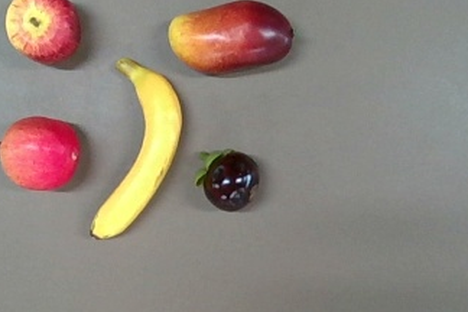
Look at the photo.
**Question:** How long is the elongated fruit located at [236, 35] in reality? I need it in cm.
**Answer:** 11.8 centimetres.

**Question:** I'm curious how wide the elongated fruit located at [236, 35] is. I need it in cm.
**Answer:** 6.2 centimetres.

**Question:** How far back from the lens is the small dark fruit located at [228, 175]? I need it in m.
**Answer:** 0.558 metres.

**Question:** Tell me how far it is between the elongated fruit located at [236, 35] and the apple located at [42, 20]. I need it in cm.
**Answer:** 18.5 centimetres.

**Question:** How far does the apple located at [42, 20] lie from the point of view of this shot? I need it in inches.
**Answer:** 20.9 inches.

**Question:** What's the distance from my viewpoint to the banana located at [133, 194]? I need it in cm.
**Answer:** 57.9 centimetres.

